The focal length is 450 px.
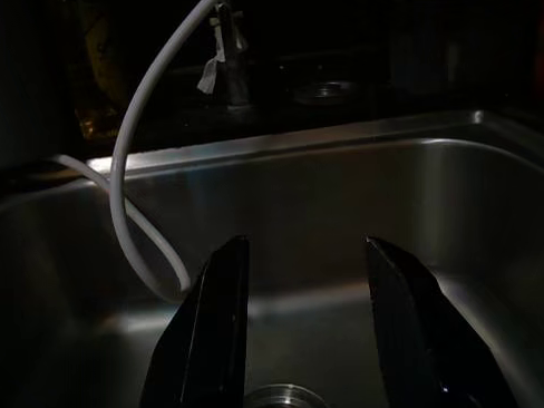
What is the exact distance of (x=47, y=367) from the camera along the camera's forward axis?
46.6 centimetres

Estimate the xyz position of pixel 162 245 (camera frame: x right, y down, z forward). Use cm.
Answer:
(-11.6, 4.3, 47.1)

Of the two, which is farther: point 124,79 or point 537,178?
point 124,79

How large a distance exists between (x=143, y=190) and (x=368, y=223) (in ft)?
0.819

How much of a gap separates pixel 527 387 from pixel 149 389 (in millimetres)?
434

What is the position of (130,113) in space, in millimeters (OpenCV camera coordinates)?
(-115, -75, 360)

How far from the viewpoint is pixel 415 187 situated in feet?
1.595

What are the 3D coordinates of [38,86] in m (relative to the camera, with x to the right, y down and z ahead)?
(-0.233, -0.118, 0.436)

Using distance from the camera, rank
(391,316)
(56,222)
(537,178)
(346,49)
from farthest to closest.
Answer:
(346,49) → (56,222) → (537,178) → (391,316)

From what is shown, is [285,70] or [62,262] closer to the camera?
[62,262]

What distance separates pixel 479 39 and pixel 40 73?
0.459 meters

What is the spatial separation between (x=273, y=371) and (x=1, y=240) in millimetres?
300

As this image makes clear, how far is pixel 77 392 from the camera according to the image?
458 mm

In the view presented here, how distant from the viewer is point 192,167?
47.8 cm

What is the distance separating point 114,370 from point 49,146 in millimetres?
246

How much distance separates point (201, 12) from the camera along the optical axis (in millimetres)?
367

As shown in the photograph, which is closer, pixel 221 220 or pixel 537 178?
pixel 537 178

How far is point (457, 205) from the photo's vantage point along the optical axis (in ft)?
1.561

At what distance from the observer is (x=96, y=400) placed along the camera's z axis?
0.453 metres

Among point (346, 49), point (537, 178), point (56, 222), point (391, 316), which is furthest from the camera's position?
point (346, 49)

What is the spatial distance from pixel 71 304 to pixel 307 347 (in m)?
0.263

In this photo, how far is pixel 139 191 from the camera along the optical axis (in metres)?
0.479

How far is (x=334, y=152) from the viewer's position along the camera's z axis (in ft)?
1.556
